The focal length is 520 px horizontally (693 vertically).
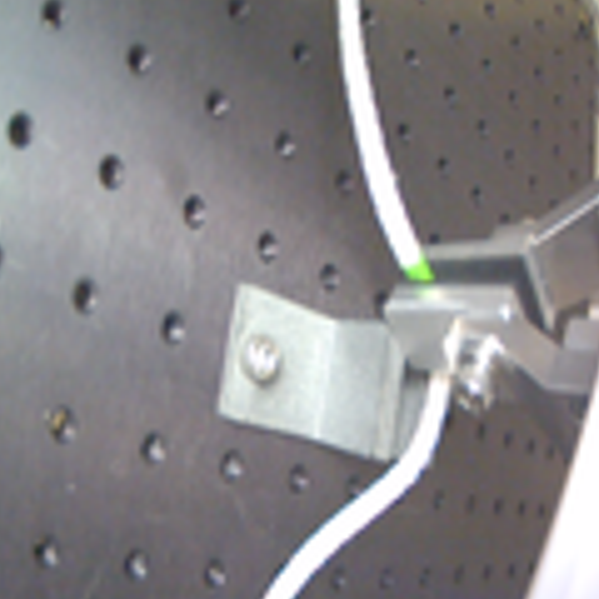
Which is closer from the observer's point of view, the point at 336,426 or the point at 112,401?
the point at 112,401

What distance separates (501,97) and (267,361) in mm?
167

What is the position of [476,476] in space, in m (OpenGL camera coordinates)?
(0.081, -0.061, -0.226)

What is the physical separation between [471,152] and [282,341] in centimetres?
12.0

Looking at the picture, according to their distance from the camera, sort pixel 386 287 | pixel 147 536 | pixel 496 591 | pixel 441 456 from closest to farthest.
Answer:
pixel 147 536, pixel 386 287, pixel 441 456, pixel 496 591

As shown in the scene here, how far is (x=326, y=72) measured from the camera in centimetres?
17.2

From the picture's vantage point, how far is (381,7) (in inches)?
7.43

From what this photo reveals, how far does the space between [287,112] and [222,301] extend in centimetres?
5.1

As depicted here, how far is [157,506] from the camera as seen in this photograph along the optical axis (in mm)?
136

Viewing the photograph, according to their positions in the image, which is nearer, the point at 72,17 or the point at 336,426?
the point at 72,17

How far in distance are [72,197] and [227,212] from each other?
4.5 centimetres

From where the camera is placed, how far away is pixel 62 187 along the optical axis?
4.77 inches

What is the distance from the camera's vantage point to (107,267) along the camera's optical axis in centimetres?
12.8

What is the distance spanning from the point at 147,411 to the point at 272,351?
38mm

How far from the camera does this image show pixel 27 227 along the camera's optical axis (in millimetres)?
116

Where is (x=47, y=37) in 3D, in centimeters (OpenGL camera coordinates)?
(-6.4, 5.0, -11.8)

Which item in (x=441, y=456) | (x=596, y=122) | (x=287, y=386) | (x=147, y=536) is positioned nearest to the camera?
(x=147, y=536)

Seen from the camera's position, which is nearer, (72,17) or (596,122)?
(72,17)

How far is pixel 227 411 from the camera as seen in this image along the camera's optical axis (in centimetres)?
14.7

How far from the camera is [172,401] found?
0.139m

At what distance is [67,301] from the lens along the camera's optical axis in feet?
0.400

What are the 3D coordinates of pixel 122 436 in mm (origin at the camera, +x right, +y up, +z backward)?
(-46, -27, -130)
